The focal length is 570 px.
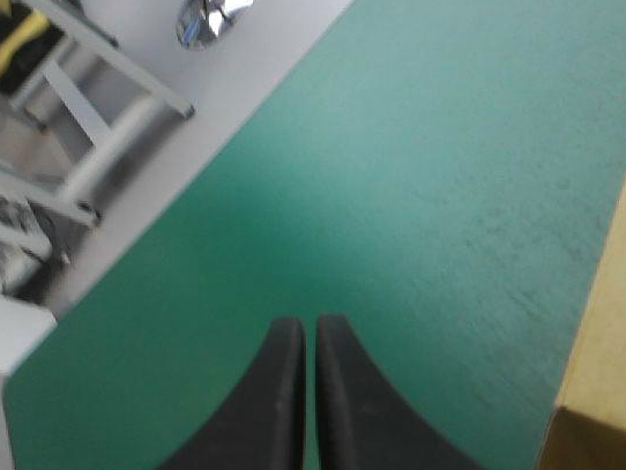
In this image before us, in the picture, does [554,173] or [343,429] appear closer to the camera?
[343,429]

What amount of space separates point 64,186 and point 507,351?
81.53 inches

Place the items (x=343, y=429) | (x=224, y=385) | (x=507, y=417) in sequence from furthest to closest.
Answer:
1. (x=224, y=385)
2. (x=507, y=417)
3. (x=343, y=429)

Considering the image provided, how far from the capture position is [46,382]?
670 mm

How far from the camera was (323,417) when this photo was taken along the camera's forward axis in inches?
3.86

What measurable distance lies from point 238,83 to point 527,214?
185.0 cm

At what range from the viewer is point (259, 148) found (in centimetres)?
63.1

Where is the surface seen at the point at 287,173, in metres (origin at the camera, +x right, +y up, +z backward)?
(-0.027, 0.064, -0.589)

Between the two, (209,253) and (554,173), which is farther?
(209,253)

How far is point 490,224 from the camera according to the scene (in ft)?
1.441

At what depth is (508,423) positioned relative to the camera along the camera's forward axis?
377mm

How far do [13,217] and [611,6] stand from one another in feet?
7.301

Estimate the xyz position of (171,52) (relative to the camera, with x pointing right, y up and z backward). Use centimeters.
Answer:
(-63.6, 82.2, -253.2)

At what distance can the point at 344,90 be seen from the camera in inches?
23.26

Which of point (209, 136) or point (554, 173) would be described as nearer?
point (554, 173)

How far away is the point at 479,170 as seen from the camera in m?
0.464

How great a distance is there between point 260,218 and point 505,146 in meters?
0.248

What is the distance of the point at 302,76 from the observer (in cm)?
64.0

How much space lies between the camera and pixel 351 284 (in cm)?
48.8

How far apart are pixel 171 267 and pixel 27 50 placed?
287.9 cm

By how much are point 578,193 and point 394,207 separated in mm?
145

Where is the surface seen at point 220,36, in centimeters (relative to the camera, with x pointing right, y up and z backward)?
(-39.0, 83.6, -236.4)

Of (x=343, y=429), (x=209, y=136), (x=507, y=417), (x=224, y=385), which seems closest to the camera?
(x=343, y=429)
